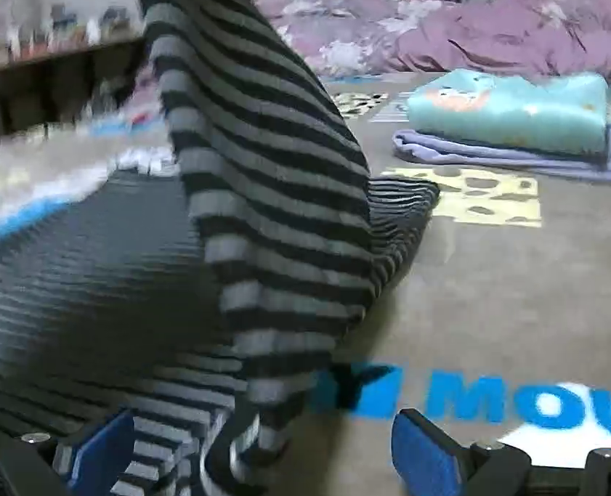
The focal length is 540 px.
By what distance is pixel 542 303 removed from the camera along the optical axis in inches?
10.09

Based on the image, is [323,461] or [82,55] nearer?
[323,461]

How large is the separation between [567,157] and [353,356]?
0.344 m

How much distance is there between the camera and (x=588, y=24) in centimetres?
124.0

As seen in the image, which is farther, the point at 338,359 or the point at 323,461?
the point at 338,359

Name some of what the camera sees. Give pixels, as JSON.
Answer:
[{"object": "striped garment", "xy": [255, 176]}]

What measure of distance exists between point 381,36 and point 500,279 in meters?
1.319

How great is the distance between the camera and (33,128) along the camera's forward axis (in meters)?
2.189

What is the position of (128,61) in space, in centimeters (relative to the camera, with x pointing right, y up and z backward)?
(-71.9, 78.6, -206.4)

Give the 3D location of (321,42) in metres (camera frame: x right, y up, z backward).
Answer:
(0.052, 0.592, -1.479)

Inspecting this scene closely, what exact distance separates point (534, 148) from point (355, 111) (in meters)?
0.408

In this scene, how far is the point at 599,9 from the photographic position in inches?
48.68

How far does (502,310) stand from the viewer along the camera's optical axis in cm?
25.4

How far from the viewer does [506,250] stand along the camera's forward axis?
1.043ft

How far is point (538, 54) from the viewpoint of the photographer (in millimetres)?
1290

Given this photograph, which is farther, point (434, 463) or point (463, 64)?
point (463, 64)

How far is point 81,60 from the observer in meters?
2.119

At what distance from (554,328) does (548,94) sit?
33.0 centimetres
